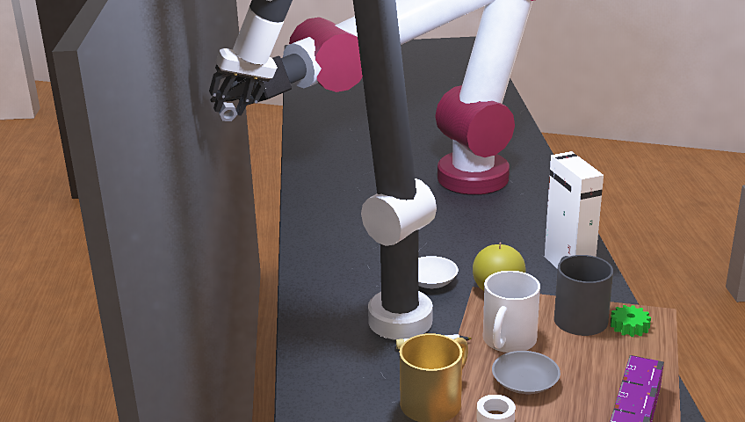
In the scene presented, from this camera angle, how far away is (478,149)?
1783 mm

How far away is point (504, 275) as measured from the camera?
4.632ft

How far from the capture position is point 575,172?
1474 mm

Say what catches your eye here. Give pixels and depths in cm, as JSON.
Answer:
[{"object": "box", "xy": [572, 207], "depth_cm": 149.8}]

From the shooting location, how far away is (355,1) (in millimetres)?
1245

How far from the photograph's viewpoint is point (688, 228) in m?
3.15

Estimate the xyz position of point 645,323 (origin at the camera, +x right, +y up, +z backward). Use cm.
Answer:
(38.9, -16.1, -141.3)

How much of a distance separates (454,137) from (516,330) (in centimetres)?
53.5

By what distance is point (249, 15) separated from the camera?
4.751 ft

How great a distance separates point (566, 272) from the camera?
4.748 ft

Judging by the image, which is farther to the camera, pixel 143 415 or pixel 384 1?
pixel 384 1

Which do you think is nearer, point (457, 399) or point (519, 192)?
point (457, 399)

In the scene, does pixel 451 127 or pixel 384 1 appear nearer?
pixel 384 1

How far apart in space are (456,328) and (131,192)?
1.967 ft

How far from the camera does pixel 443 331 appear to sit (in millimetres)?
1437

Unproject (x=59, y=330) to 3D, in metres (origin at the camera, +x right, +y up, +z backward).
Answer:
(-0.861, -0.327, -2.720)

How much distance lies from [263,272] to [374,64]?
69.76 inches

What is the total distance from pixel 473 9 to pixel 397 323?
24.21 inches
